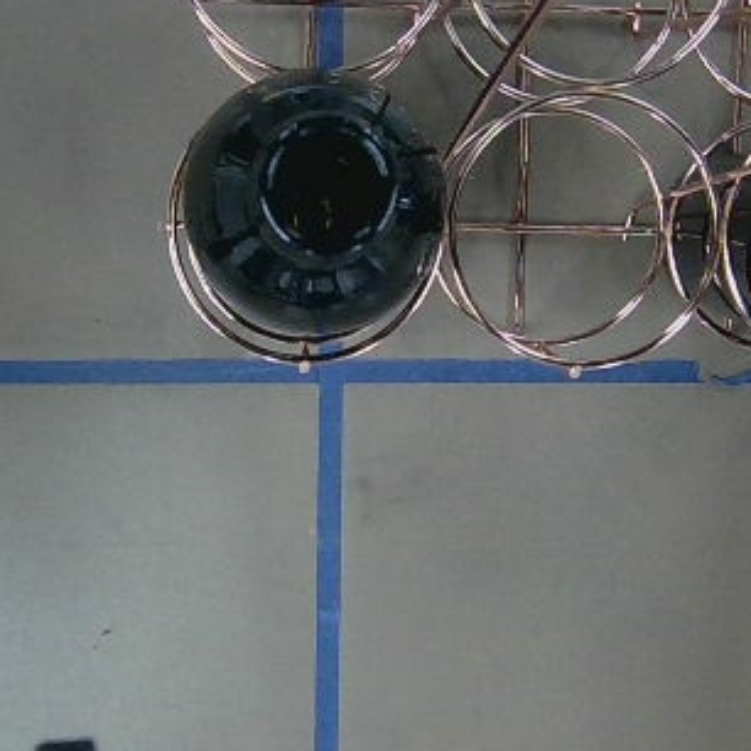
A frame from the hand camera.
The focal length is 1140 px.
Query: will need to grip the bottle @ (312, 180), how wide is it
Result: 6.8 cm.
